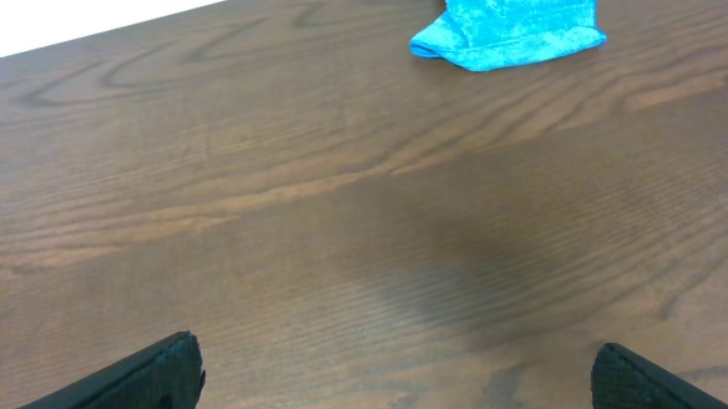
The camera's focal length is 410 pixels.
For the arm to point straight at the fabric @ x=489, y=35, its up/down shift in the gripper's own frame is 7.4 centimetres up.
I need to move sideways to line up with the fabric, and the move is 9.4 centimetres to the right.
